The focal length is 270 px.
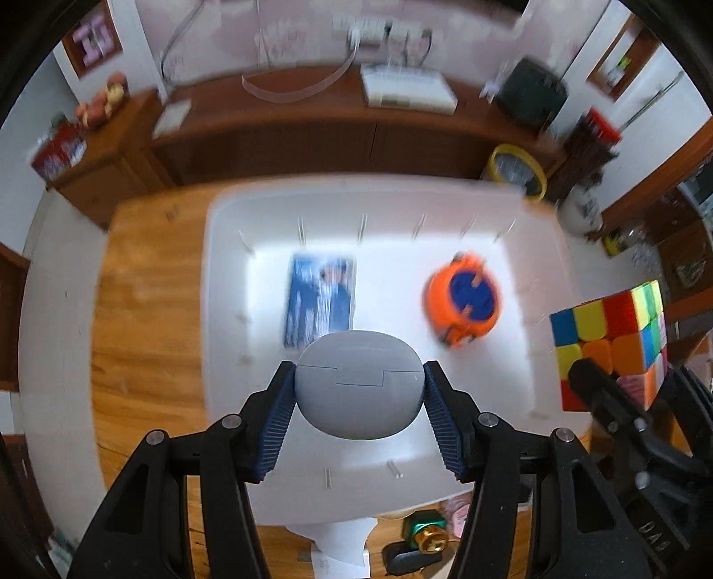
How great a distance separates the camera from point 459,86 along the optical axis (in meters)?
0.835

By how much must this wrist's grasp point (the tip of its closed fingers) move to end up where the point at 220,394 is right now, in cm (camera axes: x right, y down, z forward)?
(-8.4, 2.4, 1.5)

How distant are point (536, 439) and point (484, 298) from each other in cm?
17.5

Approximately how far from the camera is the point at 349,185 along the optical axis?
0.176 metres

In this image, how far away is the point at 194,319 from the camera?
0.225m

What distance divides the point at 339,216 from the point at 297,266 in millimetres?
54

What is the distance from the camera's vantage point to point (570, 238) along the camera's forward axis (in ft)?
3.723

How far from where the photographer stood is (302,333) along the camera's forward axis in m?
0.201

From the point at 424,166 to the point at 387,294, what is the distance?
908 millimetres

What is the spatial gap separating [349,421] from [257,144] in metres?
0.952

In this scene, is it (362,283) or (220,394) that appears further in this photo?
(362,283)

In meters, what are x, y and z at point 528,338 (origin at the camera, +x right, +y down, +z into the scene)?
(0.188, 0.044, 0.257)

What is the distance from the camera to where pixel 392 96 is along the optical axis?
68.9 centimetres

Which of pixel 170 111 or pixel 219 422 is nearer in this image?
pixel 219 422

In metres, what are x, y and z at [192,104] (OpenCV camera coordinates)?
(-0.611, -0.716, 0.683)

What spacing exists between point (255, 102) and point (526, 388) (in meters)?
1.007

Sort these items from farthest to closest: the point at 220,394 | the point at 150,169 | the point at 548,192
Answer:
the point at 548,192 → the point at 150,169 → the point at 220,394

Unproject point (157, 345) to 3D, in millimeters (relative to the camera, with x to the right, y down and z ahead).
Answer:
(-195, 46, 214)

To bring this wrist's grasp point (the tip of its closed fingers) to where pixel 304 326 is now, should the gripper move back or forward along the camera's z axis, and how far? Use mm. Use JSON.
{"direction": "forward", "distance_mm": 71}

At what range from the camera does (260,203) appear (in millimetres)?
172

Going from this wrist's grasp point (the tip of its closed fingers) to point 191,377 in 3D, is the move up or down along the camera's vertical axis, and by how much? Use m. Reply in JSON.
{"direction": "down", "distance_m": 0.039}

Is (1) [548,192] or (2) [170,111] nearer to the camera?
(2) [170,111]

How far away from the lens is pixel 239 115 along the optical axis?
0.667 metres

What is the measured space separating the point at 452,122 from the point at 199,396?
0.980 metres

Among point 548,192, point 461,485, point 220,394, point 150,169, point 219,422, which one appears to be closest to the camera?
point 219,422

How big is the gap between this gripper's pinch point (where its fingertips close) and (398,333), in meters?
0.118

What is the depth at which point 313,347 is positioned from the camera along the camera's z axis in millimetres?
106
